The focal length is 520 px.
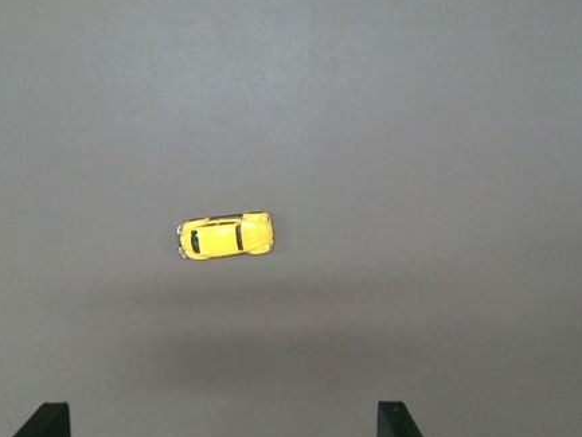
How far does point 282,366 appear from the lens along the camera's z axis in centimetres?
63.4

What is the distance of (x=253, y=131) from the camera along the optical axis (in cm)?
59.3

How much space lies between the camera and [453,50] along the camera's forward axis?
1.942ft

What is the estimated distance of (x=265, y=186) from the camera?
1.978 feet

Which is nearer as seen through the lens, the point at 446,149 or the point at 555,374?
the point at 446,149

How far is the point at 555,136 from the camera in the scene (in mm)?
612

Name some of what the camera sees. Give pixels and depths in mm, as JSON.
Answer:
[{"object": "car", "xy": [225, 237], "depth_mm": 575}]

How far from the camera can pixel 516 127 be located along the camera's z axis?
0.608 m

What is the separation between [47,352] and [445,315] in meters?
0.483

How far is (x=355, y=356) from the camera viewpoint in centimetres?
63.6

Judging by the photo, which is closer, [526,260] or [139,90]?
[139,90]

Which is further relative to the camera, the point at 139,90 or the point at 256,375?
the point at 256,375

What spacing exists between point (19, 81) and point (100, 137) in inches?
4.37

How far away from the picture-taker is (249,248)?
58.2 cm

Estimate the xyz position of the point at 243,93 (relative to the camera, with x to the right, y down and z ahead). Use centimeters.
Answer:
(-5.4, -14.2, 58.6)

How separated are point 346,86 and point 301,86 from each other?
5.0 centimetres

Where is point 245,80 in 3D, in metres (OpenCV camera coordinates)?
(-0.052, -0.156, 0.584)

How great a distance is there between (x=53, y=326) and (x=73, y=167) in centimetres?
19.4
